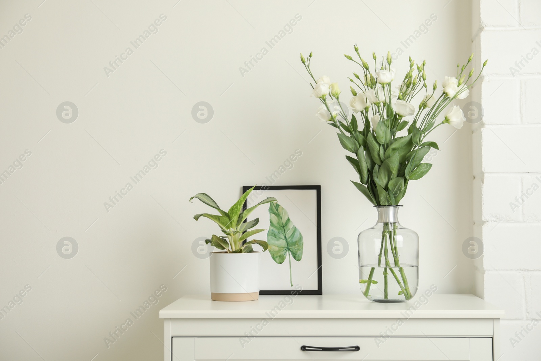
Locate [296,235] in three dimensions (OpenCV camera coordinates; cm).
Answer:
(10, 20, 141)

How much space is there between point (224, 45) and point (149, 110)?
395 millimetres

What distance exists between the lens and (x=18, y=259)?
59.3 inches

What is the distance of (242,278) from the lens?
49.0 inches

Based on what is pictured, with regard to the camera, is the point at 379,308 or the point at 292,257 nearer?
the point at 379,308

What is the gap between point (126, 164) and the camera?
1.52 metres

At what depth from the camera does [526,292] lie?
51.3 inches

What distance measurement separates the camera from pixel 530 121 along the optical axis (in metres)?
1.34

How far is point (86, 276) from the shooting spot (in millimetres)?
1490

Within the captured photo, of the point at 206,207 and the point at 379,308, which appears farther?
the point at 206,207

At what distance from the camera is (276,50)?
1.52 metres

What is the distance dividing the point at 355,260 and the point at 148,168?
87 cm

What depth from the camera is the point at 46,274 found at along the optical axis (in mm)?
1497

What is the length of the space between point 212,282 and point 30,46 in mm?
1224

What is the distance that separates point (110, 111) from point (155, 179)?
1.09ft

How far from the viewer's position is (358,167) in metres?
1.25

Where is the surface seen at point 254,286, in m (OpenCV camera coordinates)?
(-0.05, 0.35, 1.27)

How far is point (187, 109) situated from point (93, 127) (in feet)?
1.26

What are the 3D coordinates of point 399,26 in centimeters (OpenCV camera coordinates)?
(51, -60, 150)

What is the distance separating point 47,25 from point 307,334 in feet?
5.10
